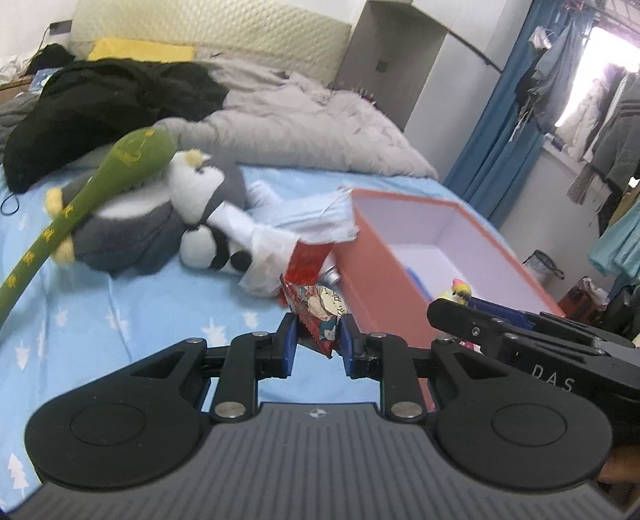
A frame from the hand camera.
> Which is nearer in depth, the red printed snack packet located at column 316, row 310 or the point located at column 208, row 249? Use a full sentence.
Looking at the red printed snack packet located at column 316, row 310 and the point located at column 208, row 249, the camera sits closer to the red printed snack packet.
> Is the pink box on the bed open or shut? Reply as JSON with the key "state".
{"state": "open"}
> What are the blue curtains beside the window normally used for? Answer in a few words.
Blocking light and giving privacy
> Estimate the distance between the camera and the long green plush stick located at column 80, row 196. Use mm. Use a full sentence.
Along the camera's viewing axis, the long green plush stick located at column 80, row 196 is 269 mm out.
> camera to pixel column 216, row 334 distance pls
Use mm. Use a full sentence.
Pixel column 216, row 334 appears at a camera distance of 327 mm.
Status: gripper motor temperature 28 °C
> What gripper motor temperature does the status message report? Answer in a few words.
28 °C
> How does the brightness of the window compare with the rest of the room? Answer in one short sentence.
The window is much brighter than the rest of the room.
